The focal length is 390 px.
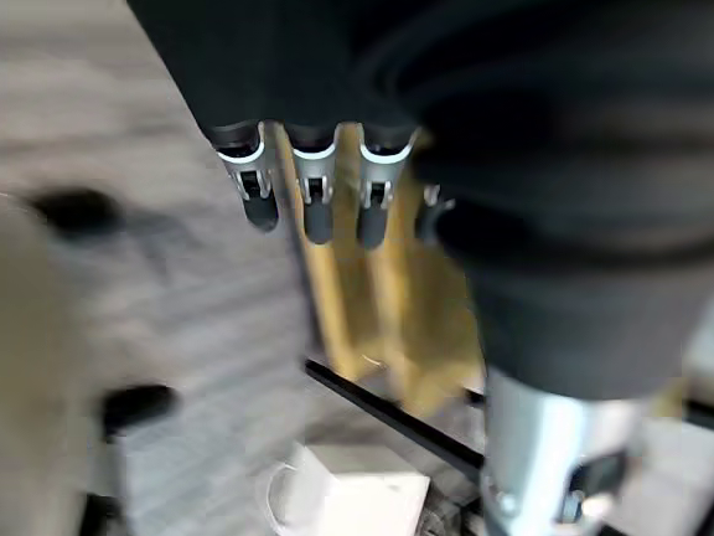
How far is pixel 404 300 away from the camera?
1.896 ft

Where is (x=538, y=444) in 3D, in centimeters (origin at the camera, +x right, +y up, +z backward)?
(6.3, -6.1, -12.6)

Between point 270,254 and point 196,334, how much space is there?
197mm

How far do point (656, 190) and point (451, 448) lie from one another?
0.517 m

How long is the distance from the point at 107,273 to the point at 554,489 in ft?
2.179

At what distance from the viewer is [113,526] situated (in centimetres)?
28.3

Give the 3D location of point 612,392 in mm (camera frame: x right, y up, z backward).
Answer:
(72, -35, -103)

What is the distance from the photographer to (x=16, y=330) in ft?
0.665

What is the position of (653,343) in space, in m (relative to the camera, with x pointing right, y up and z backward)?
(0.071, -0.018, -0.088)

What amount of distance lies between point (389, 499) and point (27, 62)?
3.165 feet

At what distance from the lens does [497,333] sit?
106mm

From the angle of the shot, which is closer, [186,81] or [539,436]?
[186,81]

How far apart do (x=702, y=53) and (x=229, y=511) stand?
0.928 metres

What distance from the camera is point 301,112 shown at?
72 millimetres

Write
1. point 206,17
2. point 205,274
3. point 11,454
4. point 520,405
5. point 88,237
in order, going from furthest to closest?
1. point 205,274
2. point 88,237
3. point 11,454
4. point 520,405
5. point 206,17

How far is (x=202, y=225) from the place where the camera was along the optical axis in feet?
2.241

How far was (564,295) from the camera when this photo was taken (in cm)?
7.7

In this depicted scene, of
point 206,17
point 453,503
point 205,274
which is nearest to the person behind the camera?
point 206,17

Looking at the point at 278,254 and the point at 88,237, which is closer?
the point at 88,237

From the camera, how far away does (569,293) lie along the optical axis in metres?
0.076

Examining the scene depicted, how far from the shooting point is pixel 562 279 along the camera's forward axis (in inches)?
2.93

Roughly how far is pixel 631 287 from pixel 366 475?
0.819 metres

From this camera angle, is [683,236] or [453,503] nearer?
[683,236]
